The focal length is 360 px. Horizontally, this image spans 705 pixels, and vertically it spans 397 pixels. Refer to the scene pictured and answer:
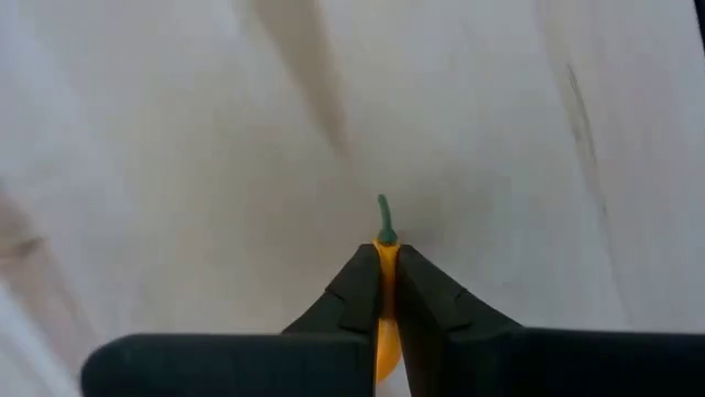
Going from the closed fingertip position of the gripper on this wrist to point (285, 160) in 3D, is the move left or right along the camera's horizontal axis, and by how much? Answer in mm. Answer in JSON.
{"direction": "left", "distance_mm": 31}

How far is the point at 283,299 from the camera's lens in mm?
115

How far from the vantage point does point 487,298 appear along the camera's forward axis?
4.87 inches

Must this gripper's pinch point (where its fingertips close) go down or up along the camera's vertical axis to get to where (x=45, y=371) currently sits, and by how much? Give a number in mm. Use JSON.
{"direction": "down", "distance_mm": 33}

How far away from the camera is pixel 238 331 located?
115 mm

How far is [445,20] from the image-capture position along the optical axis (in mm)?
107

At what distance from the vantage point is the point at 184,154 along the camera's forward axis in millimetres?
104

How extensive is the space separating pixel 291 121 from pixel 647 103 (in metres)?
0.12

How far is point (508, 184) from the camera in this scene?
0.386ft

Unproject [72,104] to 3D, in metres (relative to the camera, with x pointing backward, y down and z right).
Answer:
(-0.098, -0.027, -0.079)

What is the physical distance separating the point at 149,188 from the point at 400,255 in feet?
0.25

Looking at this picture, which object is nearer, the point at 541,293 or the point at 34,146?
the point at 34,146

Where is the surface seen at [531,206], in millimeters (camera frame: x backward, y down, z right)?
(-120, 2, 60)

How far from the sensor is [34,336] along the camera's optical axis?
10.8 centimetres

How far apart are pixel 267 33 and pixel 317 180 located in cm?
4.4

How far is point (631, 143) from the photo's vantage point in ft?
0.40

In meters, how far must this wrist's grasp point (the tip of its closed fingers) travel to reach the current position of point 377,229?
0.01

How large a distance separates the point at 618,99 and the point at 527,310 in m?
0.08

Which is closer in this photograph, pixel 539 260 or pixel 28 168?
pixel 28 168

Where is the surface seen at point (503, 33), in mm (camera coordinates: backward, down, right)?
(-109, -52, 46)

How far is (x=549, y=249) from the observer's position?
12.3cm

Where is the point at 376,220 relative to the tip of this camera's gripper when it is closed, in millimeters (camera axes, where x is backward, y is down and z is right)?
(-5, -13, -3)

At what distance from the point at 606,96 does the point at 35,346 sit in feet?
0.65

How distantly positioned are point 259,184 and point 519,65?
3.51 inches
